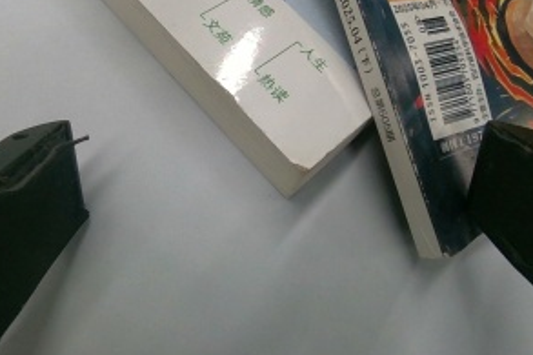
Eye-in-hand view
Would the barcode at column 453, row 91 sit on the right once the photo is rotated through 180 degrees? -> No
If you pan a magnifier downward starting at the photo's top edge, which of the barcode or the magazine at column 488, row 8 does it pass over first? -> The magazine
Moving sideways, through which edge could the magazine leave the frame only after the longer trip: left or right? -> Left
